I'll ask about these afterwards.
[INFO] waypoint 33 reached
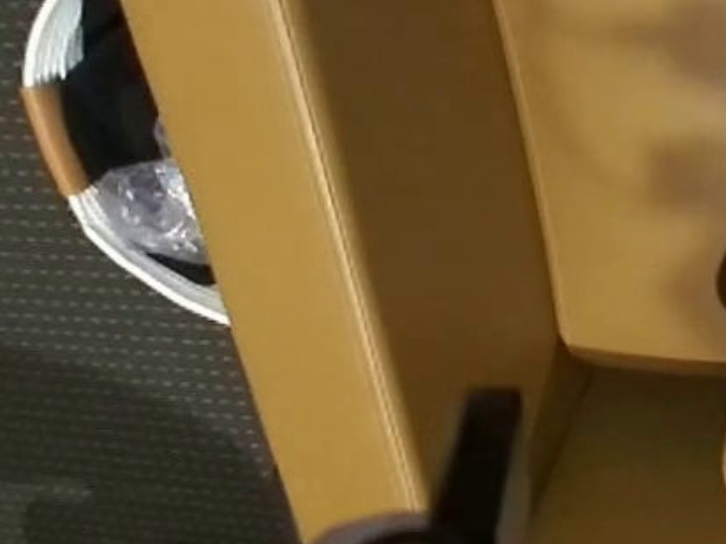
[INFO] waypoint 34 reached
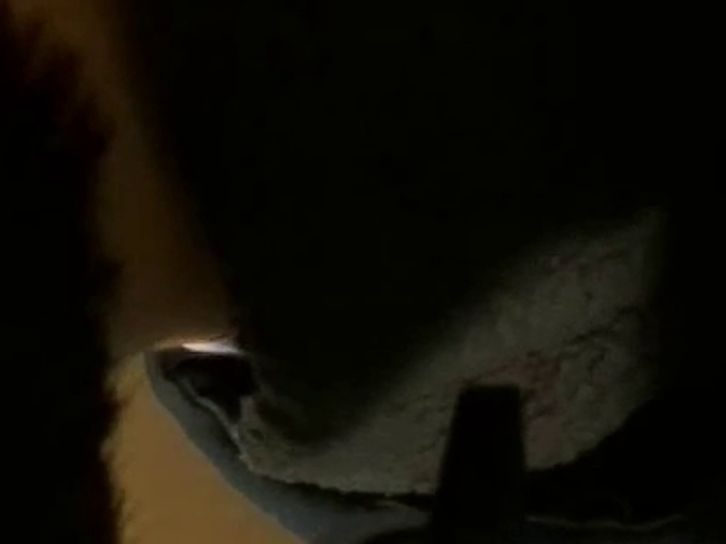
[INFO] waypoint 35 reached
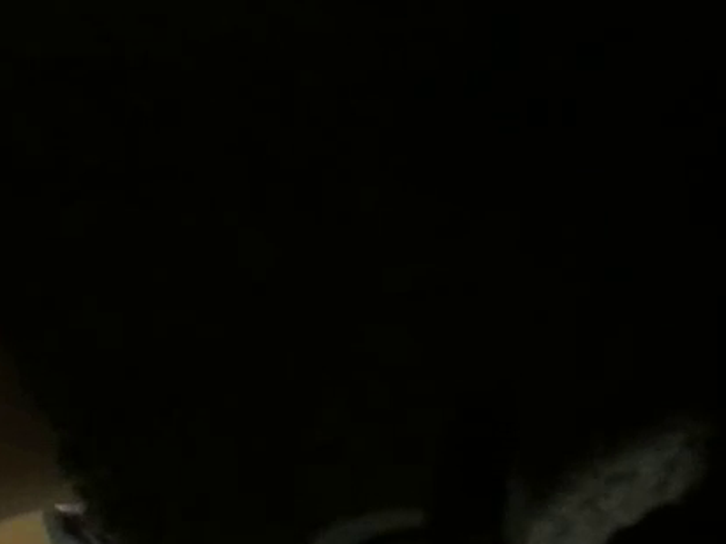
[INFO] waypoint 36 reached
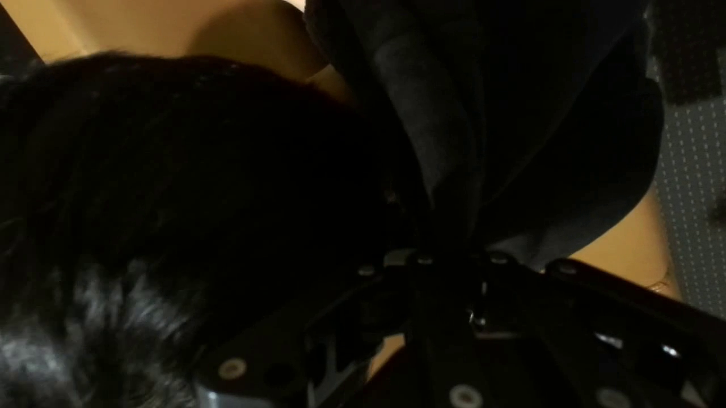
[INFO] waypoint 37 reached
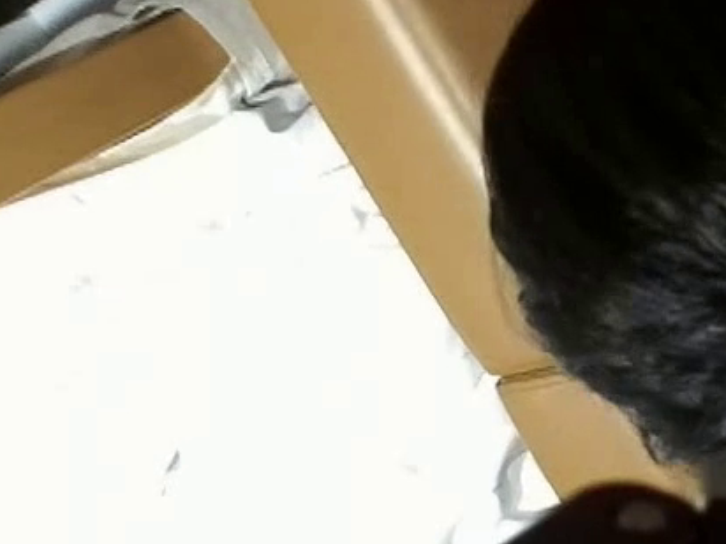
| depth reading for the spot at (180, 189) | 49.0 in. |
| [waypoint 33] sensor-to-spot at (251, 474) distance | 78.9 in. |
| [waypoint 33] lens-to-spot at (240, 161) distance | 30.9 in. |
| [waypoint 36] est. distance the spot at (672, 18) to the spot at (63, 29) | 50.1 in. |
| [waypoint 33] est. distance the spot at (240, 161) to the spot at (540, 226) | 12.8 in. |
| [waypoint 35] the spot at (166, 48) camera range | 6.7 in. |
